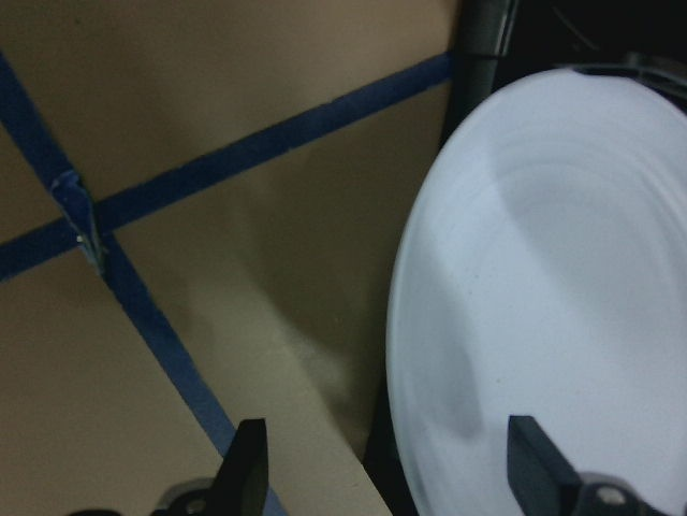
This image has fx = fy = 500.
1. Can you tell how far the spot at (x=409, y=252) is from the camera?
approx. 0.16 meters
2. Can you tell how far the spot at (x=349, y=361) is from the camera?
approx. 0.20 meters
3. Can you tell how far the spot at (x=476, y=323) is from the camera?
approx. 0.18 meters
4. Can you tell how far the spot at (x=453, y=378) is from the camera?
approx. 0.18 meters
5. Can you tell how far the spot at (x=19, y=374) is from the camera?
approx. 0.16 meters
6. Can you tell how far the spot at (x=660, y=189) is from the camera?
approx. 0.21 meters
